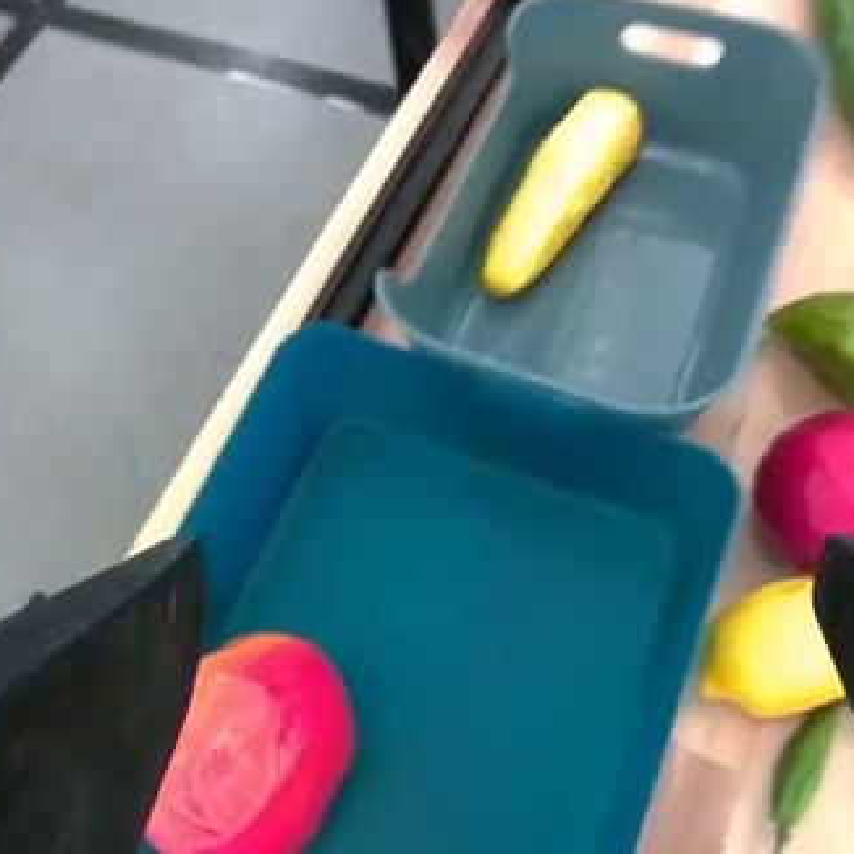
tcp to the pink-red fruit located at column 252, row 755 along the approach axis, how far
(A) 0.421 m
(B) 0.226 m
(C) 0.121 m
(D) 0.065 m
C
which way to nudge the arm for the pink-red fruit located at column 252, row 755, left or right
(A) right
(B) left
B
